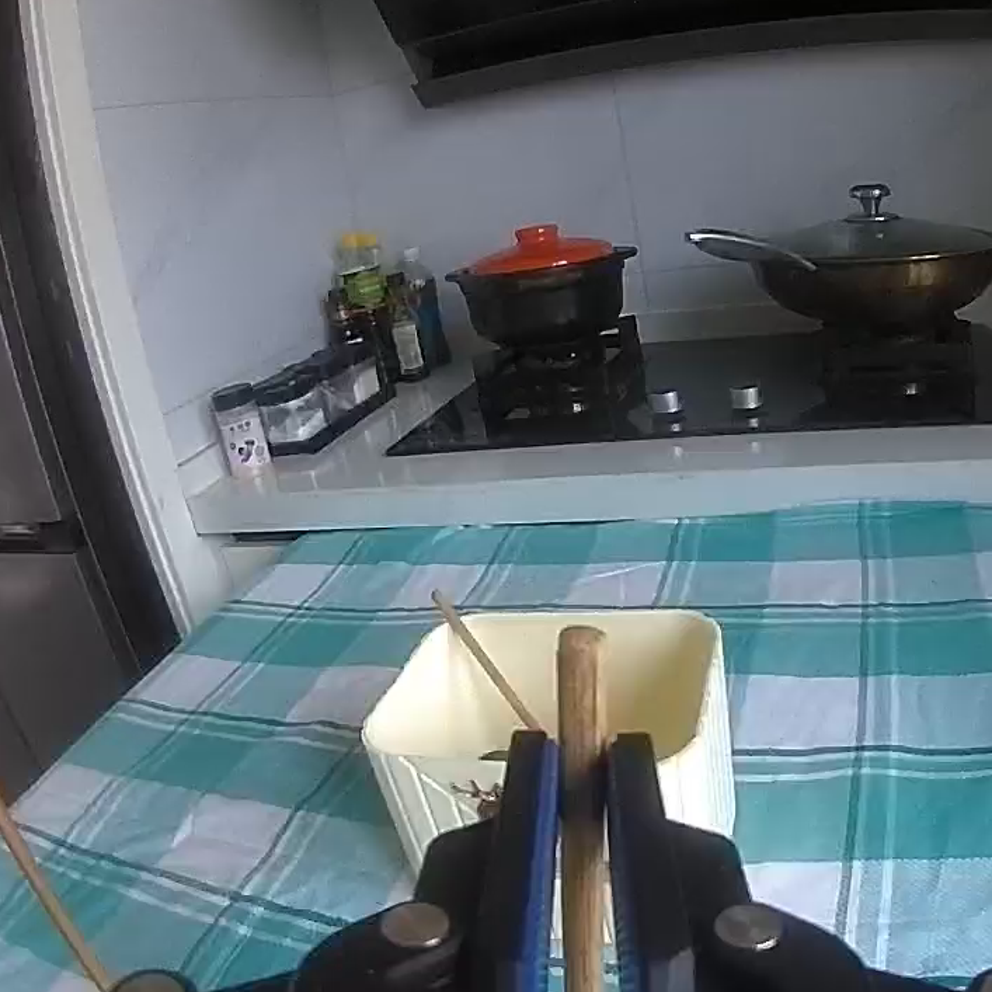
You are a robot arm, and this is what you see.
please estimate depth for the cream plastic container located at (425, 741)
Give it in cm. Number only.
44
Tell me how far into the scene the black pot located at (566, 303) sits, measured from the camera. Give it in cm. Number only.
105
